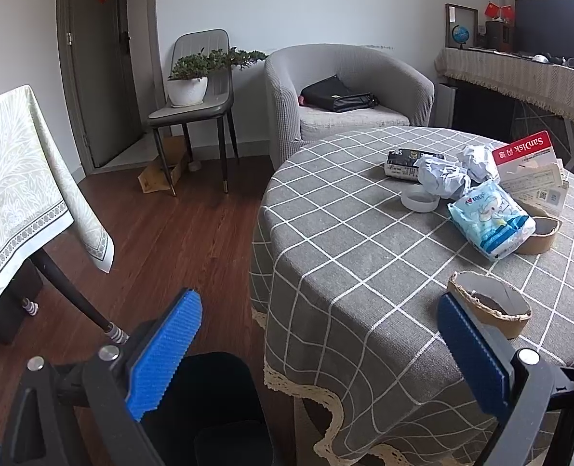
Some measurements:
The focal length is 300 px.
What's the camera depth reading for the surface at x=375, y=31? 1365 mm
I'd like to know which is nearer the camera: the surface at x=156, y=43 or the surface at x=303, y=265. The surface at x=303, y=265
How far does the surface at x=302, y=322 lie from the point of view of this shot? 217 mm
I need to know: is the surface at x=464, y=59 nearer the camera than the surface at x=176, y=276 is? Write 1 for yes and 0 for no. 0
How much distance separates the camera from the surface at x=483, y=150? 291 mm
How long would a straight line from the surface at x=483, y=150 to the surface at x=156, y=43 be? 1869 mm
